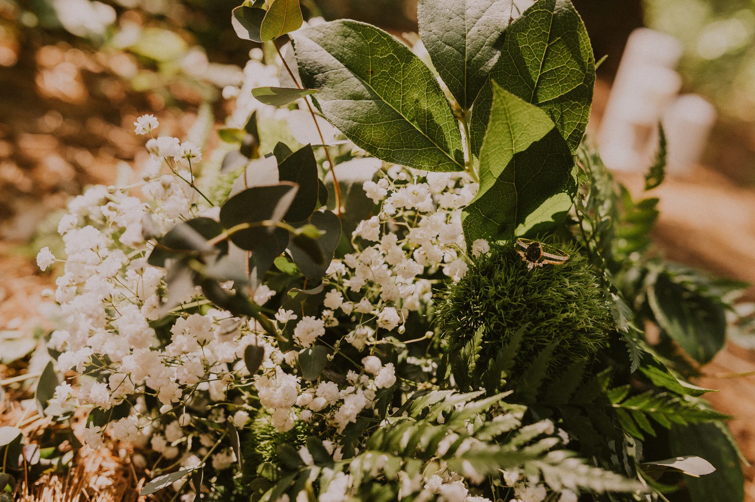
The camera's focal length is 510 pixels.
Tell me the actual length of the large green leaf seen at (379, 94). 0.08 metres
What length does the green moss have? 0.06 metres
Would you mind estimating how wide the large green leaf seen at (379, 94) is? 0.04 metres
